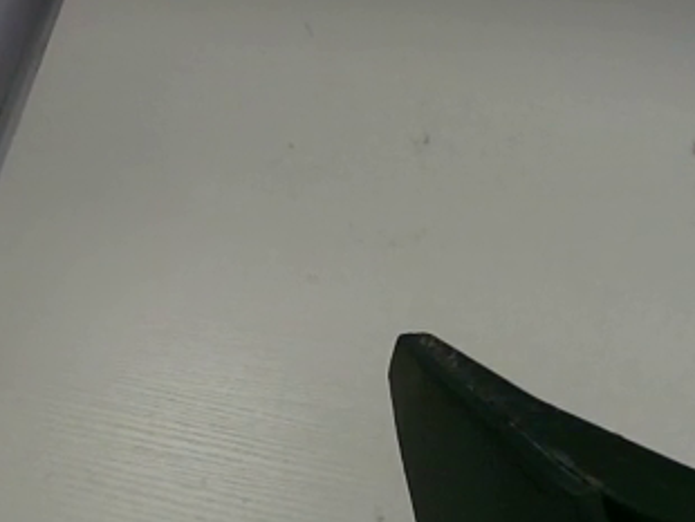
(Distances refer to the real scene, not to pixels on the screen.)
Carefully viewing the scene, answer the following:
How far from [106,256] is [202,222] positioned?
2.66 inches

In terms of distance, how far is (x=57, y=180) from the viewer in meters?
0.576

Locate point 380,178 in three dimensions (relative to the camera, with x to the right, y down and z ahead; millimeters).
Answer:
(21, -57, 611)

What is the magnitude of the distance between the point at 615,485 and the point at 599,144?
59.3 cm

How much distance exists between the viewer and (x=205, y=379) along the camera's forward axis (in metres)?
0.519

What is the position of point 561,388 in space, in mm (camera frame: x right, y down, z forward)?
(125, 76, 549)

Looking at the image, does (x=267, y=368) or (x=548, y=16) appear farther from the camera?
(x=548, y=16)

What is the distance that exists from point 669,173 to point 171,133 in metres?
0.345

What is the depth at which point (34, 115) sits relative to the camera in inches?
23.64

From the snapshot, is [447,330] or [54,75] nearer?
[447,330]

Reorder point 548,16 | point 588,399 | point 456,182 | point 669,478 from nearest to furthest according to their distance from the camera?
1. point 669,478
2. point 588,399
3. point 456,182
4. point 548,16

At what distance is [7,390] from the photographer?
1.632 feet

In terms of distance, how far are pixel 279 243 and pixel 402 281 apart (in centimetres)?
8.2

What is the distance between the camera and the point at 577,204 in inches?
24.47

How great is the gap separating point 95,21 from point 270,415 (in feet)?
1.123

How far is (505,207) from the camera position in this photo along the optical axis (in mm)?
613

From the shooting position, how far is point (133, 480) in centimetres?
48.3

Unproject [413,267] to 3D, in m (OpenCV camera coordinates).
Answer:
(0.041, 0.004, 0.579)

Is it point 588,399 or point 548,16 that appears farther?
point 548,16

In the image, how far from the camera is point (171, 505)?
1.571 feet

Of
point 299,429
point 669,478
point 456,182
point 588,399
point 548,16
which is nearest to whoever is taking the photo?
point 669,478

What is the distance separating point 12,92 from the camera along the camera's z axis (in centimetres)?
61.3

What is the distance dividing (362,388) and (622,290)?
0.603 feet
